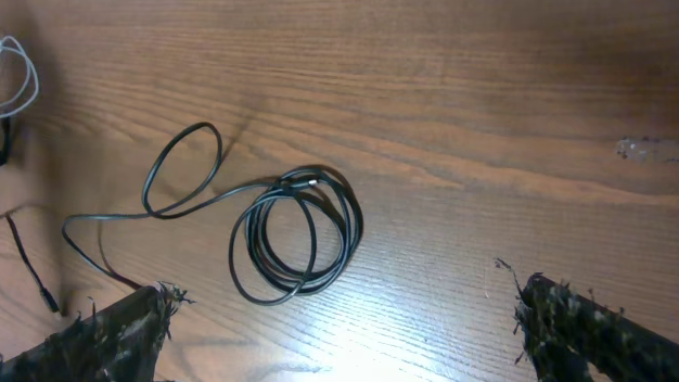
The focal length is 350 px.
How far is pixel 338,294 from me, looking through this camera? Reply in plain English.
It's 318 mm away.

Find the distance between pixel 468,275 and the camera. Reply in plain English.
282 mm from the camera.

Camera-to-pixel 300,56 range? Reply in plain English.
That's 342 mm.

